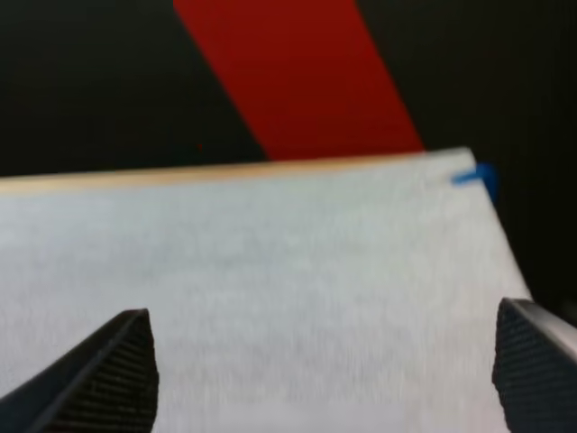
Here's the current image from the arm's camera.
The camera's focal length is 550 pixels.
[INFO] 3D dist the spot at (x=219, y=39) to the spot at (x=248, y=388): 76.1cm
[INFO] camera range to the spot at (x=358, y=251): 58.1cm
[INFO] viewer distance to the spot at (x=546, y=186): 113.5cm
[INFO] the spot at (x=79, y=39) z distance from camera: 105.0cm
[INFO] farther item, the spot at (x=261, y=239) vs the spot at (x=248, y=388): the spot at (x=261, y=239)
[INFO] the spot at (x=369, y=256) range from camera: 57.1cm
[INFO] distance from the spot at (x=546, y=186) to the spot at (x=261, y=239): 76.2cm
